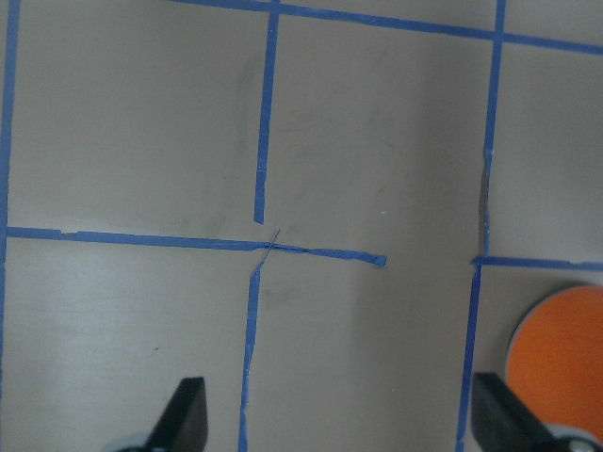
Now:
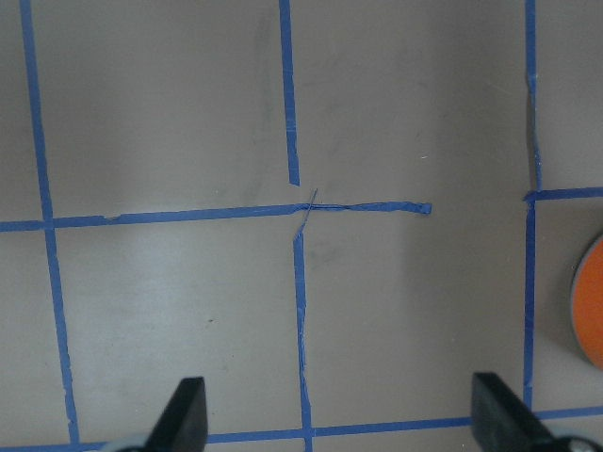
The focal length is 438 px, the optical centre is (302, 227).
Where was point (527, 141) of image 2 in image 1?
[479, 209]
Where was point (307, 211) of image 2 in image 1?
[267, 250]
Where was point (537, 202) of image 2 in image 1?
[483, 267]
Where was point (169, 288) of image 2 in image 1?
[118, 311]
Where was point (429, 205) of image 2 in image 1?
[384, 258]
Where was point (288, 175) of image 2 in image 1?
[253, 213]
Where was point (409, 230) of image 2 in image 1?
[363, 279]
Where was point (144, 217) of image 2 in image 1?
[103, 237]
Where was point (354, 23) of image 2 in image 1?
[333, 79]
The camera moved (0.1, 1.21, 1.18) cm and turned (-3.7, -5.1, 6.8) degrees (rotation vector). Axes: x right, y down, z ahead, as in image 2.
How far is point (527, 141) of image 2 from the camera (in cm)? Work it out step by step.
Same point in image 1: (479, 209)
Lens distortion: small
With the camera's turn undone = (479, 209) rotated by (3.7, 5.1, -6.8) degrees = (522, 155)
Shift in y = 155 − 141 = 14 px
Pixels from centre = 155 − 227 = -72 px
Depth = (focal length × move down − pixels from centre × move ahead) / shift = (438 × 1.21 − (-72) × 1.18) / 14 = (529.98 − (-84.96)) / 14 = 614.94 / 14 = 43.9 cm
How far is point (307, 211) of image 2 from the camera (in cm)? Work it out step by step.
Same point in image 1: (267, 250)
Lens distortion: small
With the camera's turn undone = (267, 250) rotated by (3.7, 5.1, -6.8) degrees = (307, 223)
Shift in y = 223 − 211 = 12 px
Pixels from centre = 223 − 227 = -4 px
Depth = (focal length × move down − pixels from centre × move ahead) / shift = (438 × 1.21 − (-4) × 1.18) / 12 = (529.98 − (-4.72)) / 12 = 534.7 / 12 = 44.6 cm
